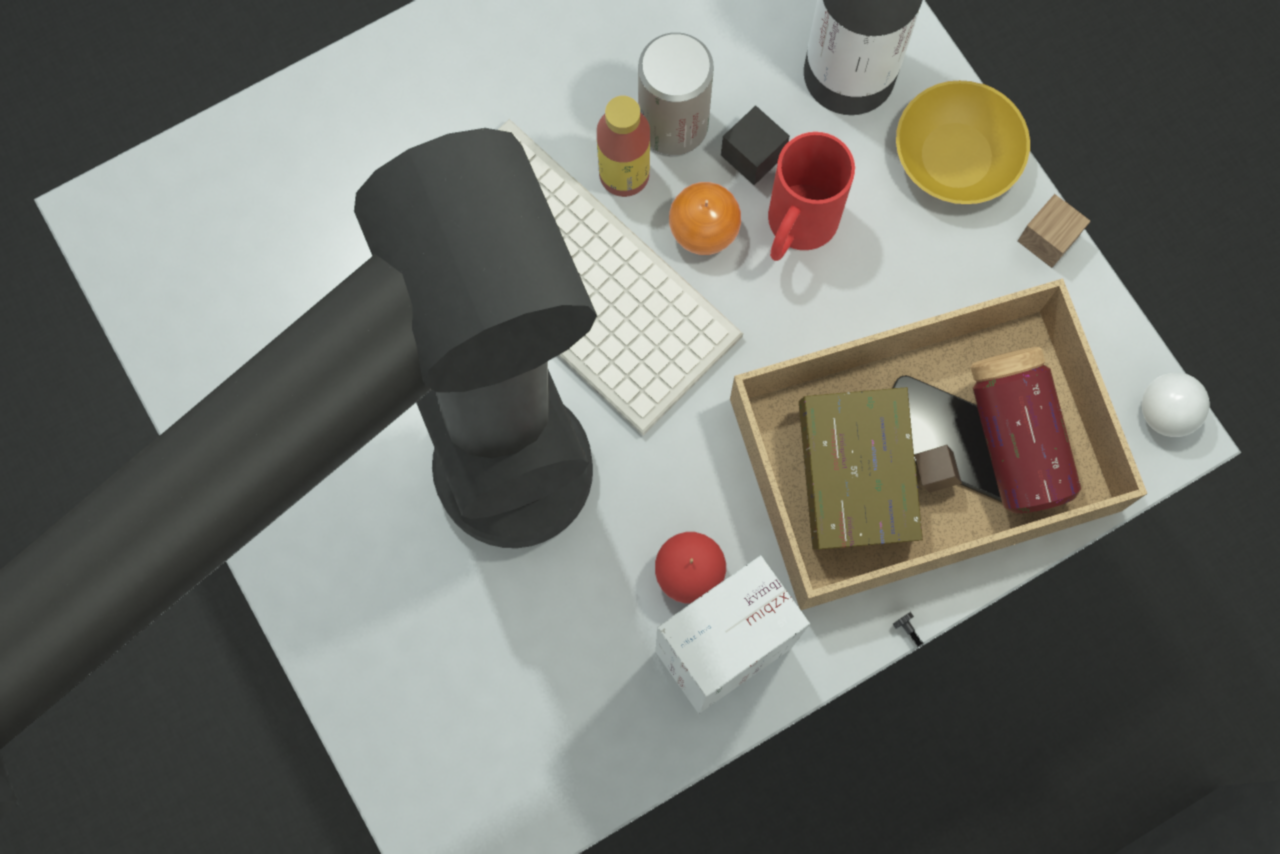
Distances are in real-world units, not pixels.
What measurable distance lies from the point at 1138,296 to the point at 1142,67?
0.331 m

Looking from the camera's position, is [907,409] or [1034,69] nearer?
[907,409]

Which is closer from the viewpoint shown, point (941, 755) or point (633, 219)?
point (633, 219)

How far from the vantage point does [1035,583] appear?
6.718ft

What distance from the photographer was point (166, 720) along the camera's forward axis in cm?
200.7

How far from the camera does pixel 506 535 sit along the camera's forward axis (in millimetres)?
1399

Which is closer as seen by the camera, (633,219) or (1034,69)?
(633,219)

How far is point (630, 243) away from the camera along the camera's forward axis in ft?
4.870

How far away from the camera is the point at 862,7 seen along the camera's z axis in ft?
4.402

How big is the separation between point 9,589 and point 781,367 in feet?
2.233

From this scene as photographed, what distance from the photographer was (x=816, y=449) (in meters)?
1.383

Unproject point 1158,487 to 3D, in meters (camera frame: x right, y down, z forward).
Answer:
(0.460, 0.054, 1.445)

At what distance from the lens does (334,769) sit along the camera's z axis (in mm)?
1992

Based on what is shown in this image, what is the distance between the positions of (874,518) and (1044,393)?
0.578ft

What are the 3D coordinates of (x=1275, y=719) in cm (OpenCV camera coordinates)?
(78.2, 36.0, 200.5)

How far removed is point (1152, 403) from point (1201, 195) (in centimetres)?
86.5

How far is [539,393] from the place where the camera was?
1.135 m
